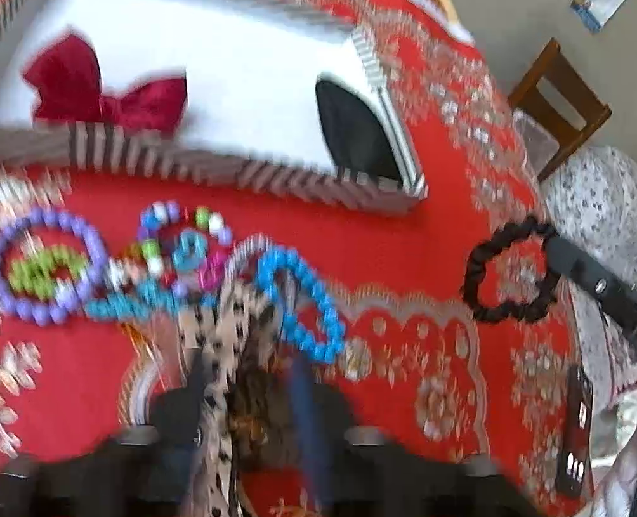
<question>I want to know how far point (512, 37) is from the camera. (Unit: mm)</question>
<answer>approx. 886 millimeters</answer>
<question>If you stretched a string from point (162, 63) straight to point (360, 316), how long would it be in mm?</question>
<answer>approx. 240 millimeters</answer>
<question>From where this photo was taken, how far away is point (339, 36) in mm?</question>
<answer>approx. 382 millimeters</answer>
